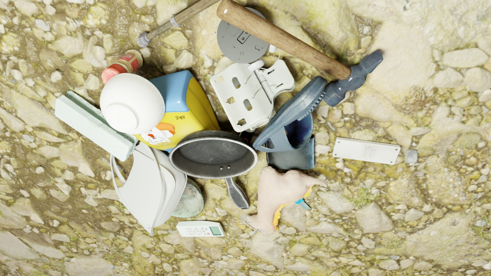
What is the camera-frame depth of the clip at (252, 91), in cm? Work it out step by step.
Opposite edges: (223, 109), (292, 75)
True span across the line of sight ~ 14.9 cm
Span in the image = sqrt((292 - 223)**2 + (109 - 75)**2) = 77 px
Focal length ~ 350 px
Depth = focal length * true span / span in the image = 350 * 14.9 / 77 = 67.7 cm
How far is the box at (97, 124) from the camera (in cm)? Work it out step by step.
Opposite edges: (56, 99), (132, 152)
True span across the line of sight ~ 21.6 cm
Span in the image = sqrt((132 - 56)**2 + (152 - 99)**2) = 93 px
Depth = focal length * true span / span in the image = 350 * 21.6 / 93 = 81.3 cm
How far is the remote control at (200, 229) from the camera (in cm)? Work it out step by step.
Opposite edges: (177, 228), (222, 229)
True span across the line of sight ~ 13.4 cm
Span in the image = sqrt((222 - 177)**2 + (229 - 228)**2) = 45 px
Depth = focal length * true span / span in the image = 350 * 13.4 / 45 = 104.2 cm
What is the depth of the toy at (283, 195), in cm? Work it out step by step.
Opposite edges: (293, 170), (271, 234)
True span across the line of sight ~ 16.8 cm
Span in the image = sqrt((293 - 271)**2 + (234 - 170)**2) = 68 px
Depth = focal length * true span / span in the image = 350 * 16.8 / 68 = 86.5 cm
